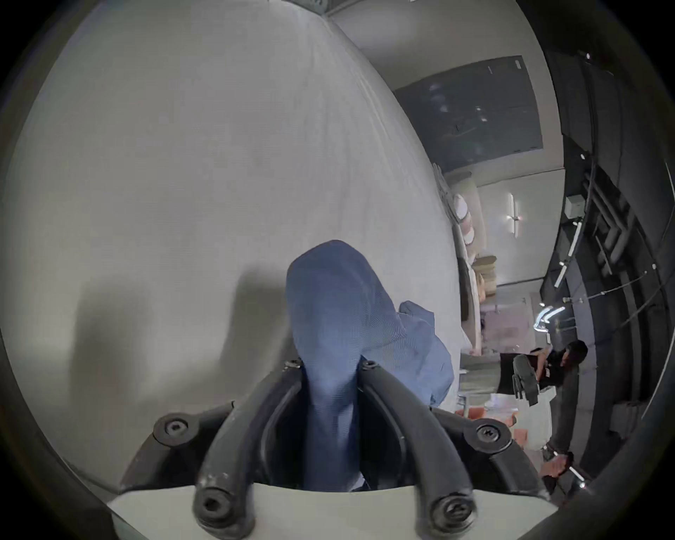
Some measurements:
From the camera, how far is the surface at (334,137) (cm)? Round it. Spell it out. -> Twenty-two centimetres
Based on this photo, what's the distance between the surface at (457,152) and the surface at (478,198) (cm)? Round it. Spell it out. -> Eighty-six centimetres
closer one? the surface at (377,103) / the surface at (457,152) -> The surface at (377,103)
What depth would a depth sensor at the camera report for the surface at (485,289) (cm)? Round it. Spell it out. -> Four hundred sixty-seven centimetres
Judge whether the surface at (385,205) lies more than 69 centimetres away from the camera. (yes/no) -> No
camera to the surface at (478,198) distance pls
Measure in cm. Round it. Spell it out. -> Two hundred sixty-one centimetres
distance from camera to the surface at (194,231) (cm)? Round it. Spell it out. -> Nine centimetres
